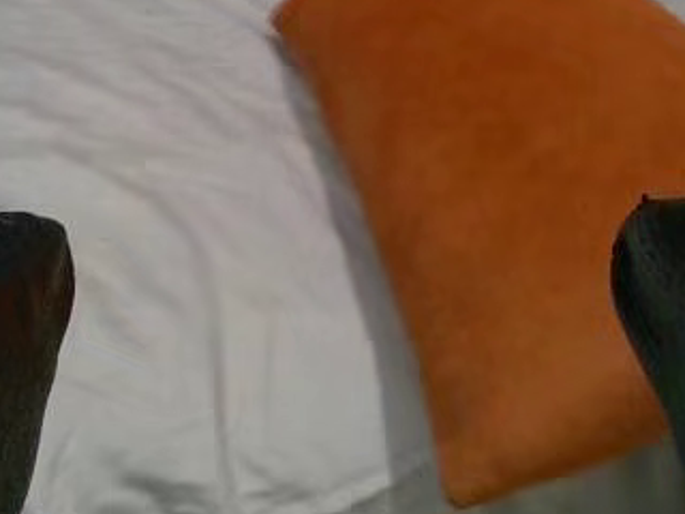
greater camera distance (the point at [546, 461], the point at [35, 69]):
The point at [35, 69].
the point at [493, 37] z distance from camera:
52.4 cm.
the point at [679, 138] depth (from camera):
42.5 cm.
